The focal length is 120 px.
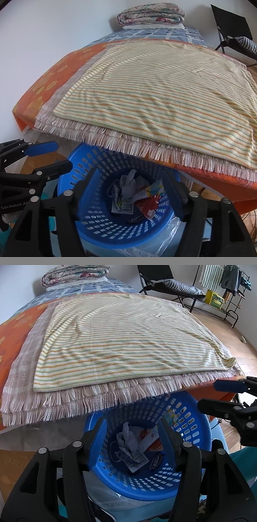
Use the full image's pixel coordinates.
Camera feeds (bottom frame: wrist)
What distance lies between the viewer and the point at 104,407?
16.8cm

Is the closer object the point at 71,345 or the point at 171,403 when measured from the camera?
the point at 71,345

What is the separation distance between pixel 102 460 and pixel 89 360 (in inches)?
7.81

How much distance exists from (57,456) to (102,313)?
1.153 feet

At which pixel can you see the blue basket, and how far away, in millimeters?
(170, 401), 301 millimeters

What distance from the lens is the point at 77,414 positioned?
0.159 meters

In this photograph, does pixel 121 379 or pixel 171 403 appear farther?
pixel 171 403

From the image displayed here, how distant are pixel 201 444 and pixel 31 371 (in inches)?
14.58

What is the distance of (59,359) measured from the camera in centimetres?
18.6

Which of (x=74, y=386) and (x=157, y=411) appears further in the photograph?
(x=157, y=411)

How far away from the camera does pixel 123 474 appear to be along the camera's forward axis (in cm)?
32.0

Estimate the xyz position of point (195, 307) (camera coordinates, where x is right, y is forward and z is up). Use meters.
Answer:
(1.266, 1.632, 1.648)

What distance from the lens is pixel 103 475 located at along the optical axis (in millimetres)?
156

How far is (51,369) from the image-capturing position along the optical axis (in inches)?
6.85

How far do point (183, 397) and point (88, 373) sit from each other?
0.698 feet

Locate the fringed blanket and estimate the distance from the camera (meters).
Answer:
(71,407), 0.157 meters

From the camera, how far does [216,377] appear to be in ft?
0.755

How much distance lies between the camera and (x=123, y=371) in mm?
187

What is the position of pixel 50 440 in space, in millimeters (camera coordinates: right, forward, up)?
(-307, 387, -188)
